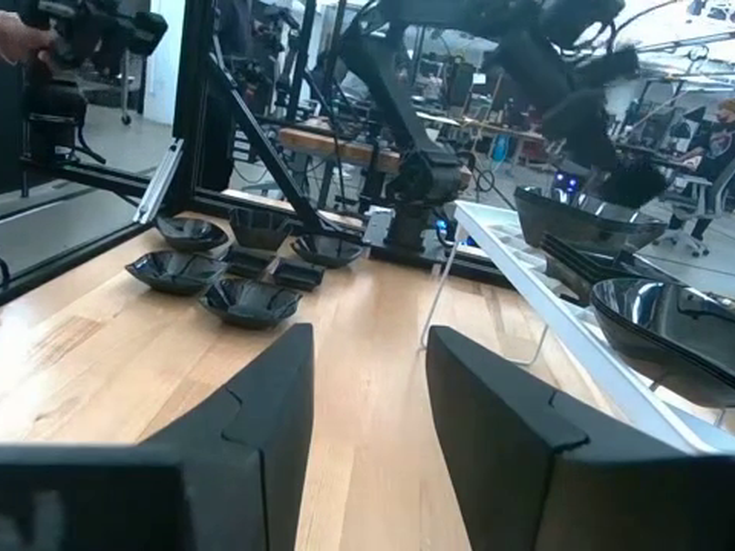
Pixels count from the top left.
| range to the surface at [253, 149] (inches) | 28.9 |
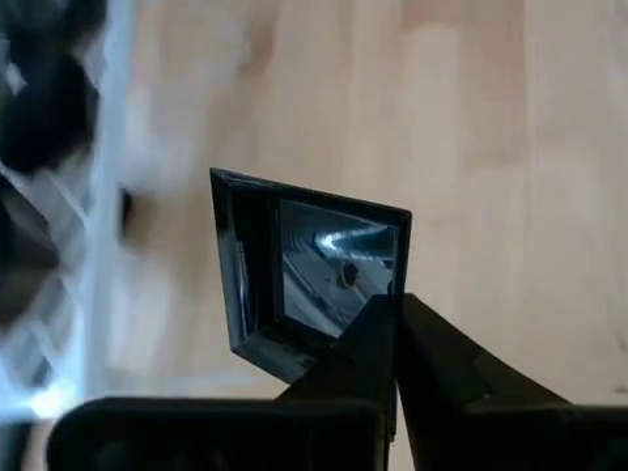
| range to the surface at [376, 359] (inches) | 2.8 |
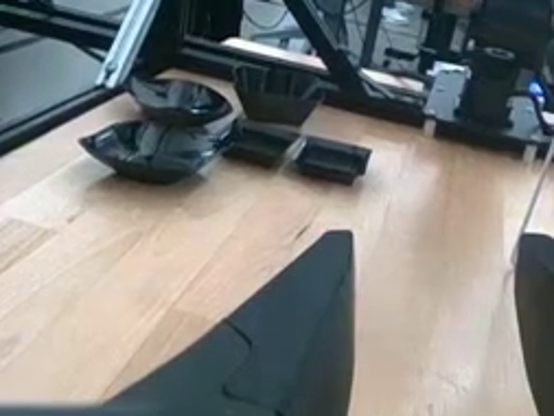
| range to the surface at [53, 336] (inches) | 14.8 |
